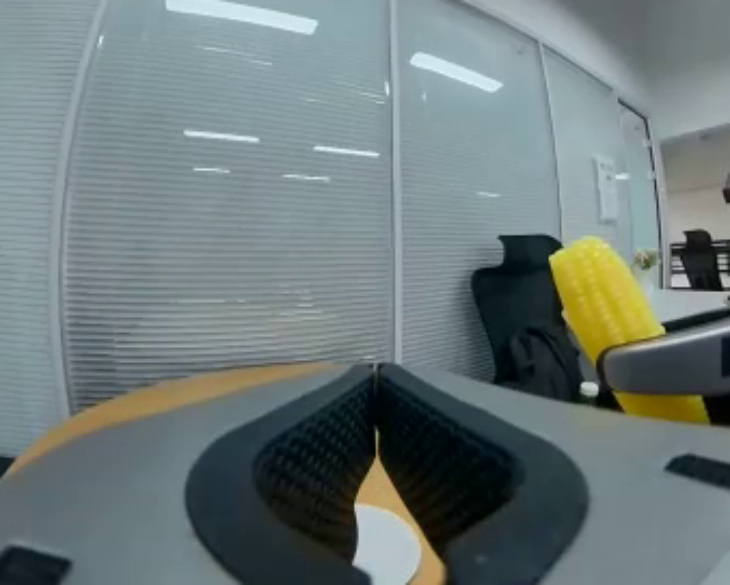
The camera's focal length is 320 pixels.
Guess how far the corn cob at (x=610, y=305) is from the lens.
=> Approximately 173 mm.
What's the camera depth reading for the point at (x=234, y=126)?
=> Approximately 878 mm.
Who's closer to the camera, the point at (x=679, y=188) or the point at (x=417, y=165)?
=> The point at (x=417, y=165).
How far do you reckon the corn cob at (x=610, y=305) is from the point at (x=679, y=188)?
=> Approximately 3929 mm.
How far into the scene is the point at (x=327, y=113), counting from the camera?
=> Approximately 988 mm.
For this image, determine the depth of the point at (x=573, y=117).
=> Approximately 1594 mm.
